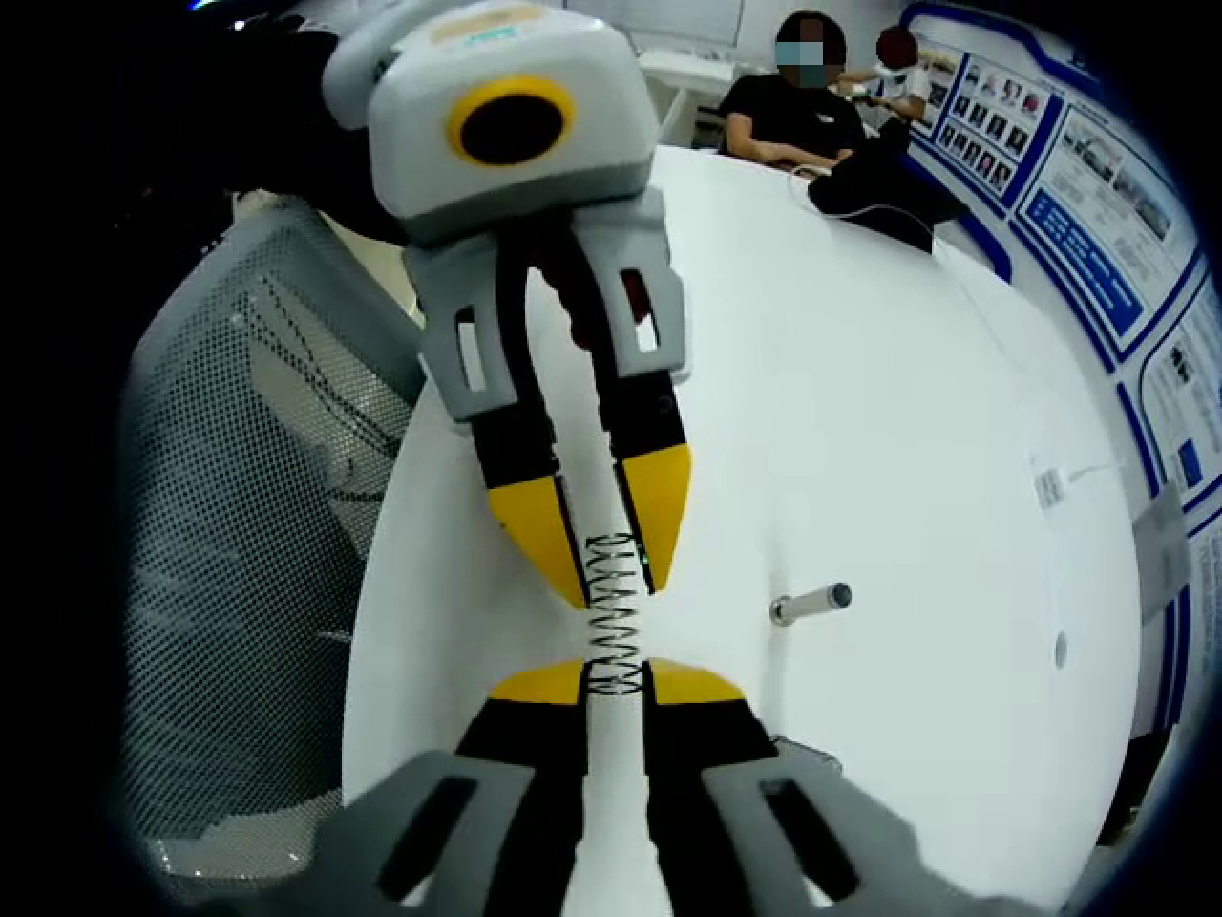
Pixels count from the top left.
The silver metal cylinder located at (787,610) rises 58 mm from the table.
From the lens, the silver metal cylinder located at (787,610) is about 182 mm away.
